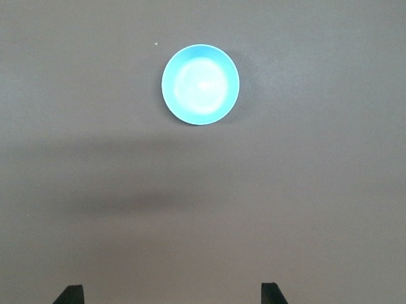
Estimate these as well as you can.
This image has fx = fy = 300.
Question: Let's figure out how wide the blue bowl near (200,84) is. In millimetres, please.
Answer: 126 mm

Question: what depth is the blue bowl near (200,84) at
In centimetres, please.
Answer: 49.3 cm

